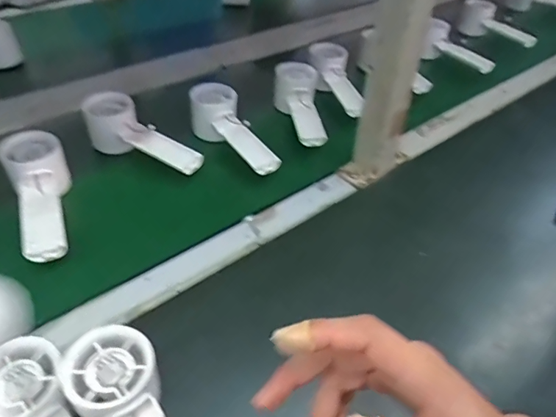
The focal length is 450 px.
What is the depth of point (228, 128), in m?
0.53
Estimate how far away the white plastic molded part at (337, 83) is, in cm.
66.3
